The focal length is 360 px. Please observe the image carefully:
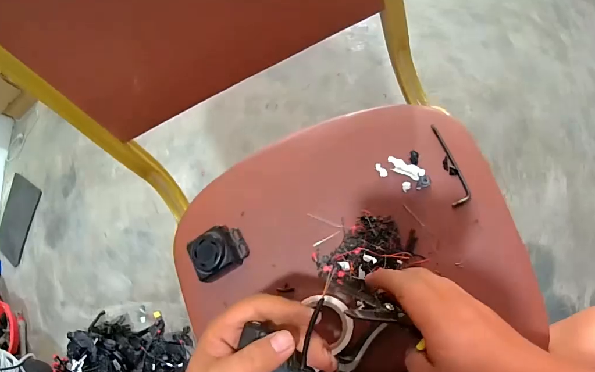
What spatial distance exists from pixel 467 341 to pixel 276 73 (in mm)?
921

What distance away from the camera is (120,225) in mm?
950

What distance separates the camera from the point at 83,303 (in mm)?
928

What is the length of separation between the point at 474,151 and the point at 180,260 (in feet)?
1.21

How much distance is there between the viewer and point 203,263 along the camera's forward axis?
0.37 m

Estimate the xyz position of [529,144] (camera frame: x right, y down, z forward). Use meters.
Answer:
(0.602, -0.134, 0.793)

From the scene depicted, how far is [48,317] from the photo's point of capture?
0.97 metres

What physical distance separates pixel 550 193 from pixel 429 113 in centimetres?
60.4

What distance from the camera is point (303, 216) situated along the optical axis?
1.280 feet

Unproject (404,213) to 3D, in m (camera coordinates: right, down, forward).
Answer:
(0.112, 0.027, 0.364)

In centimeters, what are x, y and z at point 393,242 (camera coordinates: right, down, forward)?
(9.9, 5.7, 35.5)

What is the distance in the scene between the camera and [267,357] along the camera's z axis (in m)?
0.21

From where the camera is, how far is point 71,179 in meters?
1.07

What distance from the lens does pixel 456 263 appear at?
33.4 cm

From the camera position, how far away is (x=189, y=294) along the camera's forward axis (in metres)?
0.40

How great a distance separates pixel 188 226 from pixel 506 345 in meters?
0.36
